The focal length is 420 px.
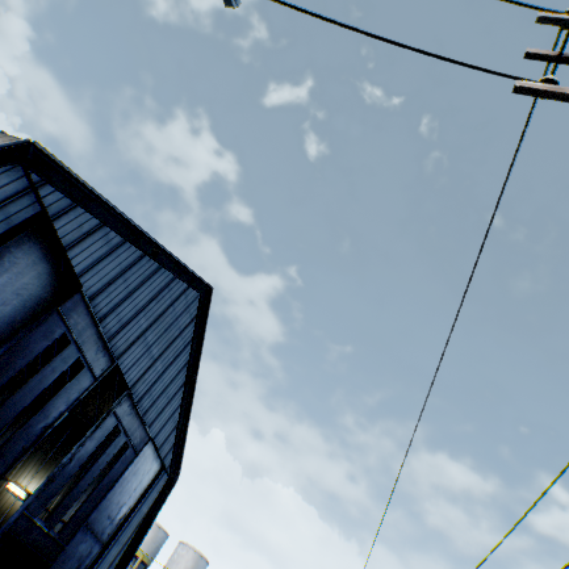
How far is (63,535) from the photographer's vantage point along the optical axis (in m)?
20.3

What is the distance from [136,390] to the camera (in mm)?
21398

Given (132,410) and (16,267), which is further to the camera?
(132,410)

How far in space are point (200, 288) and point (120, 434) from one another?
7.81 metres

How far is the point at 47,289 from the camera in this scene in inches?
600

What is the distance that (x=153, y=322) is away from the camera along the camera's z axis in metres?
20.6

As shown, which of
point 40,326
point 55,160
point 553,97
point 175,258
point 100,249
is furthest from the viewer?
point 175,258

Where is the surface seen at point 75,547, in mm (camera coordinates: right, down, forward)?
(-9720, 12066, 21686)

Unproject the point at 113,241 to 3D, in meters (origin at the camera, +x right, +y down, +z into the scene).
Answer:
(-6.55, -1.77, 16.38)

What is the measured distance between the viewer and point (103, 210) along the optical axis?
15356 millimetres

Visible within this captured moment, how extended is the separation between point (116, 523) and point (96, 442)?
7167 millimetres

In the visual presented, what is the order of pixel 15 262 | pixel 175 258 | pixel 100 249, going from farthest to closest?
1. pixel 175 258
2. pixel 100 249
3. pixel 15 262

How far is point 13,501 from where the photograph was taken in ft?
94.9

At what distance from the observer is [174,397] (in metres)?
25.0

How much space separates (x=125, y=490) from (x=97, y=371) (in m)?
9.20

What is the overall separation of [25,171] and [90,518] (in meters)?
17.3

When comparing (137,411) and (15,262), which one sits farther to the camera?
(137,411)

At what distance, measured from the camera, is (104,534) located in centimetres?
2357

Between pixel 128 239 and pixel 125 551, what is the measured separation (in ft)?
63.4

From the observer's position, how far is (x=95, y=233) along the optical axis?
1544 cm

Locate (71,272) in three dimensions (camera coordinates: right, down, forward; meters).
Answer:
(-7.48, -0.52, 15.20)

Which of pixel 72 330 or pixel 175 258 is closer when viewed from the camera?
pixel 72 330

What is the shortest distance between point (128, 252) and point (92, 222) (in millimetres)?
2390
